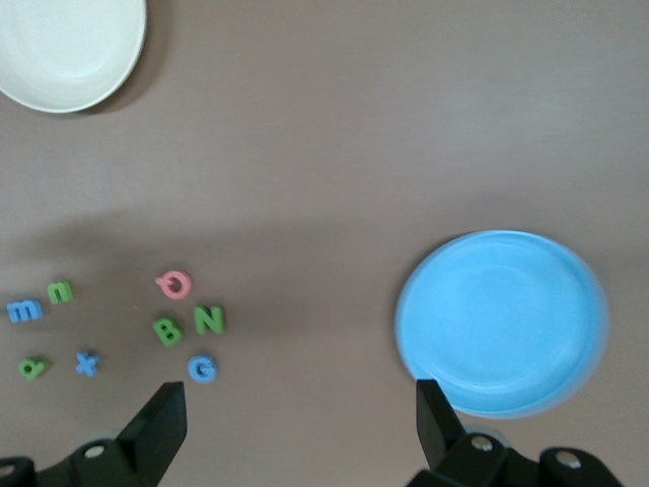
lens-to-surface at [558, 387] distance ... 40.0 cm.
the blue plate near [502, 323] depth ... 41.2 cm.
the surface at [513, 431] distance from the blue plate near [502, 323] ... 13.2 cm.
the cream plate near [61, 51] range from camera ... 40.8 cm.
estimated 3D distance, the cream plate near [61, 51] to the surface at [76, 329] ... 31.3 cm.
distance camera to the surface at [513, 431] ... 43.6 cm.
camera range to the surface at [306, 245] ... 42.4 cm.
